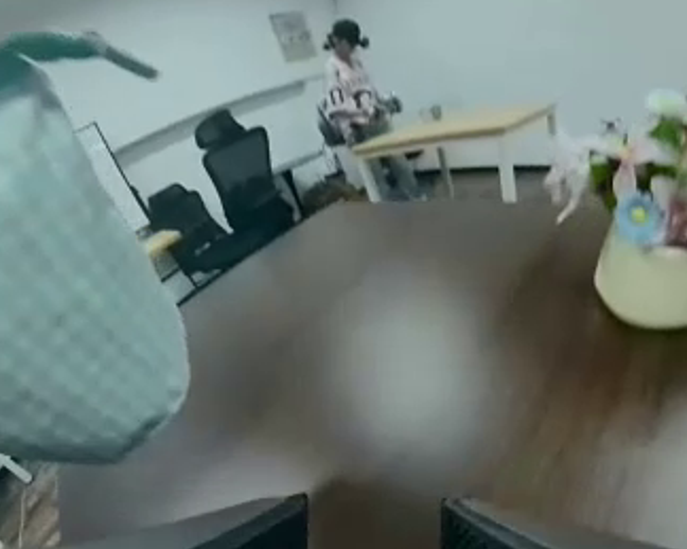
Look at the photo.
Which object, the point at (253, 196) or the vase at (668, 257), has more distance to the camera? point at (253, 196)
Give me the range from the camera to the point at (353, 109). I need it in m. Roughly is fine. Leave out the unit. 2.18
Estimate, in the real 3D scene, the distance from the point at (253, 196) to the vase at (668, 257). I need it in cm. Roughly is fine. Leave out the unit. 219
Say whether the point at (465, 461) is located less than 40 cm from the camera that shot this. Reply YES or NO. YES
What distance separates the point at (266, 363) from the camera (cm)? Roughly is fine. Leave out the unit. 37
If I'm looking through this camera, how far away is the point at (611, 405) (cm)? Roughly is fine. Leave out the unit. 17
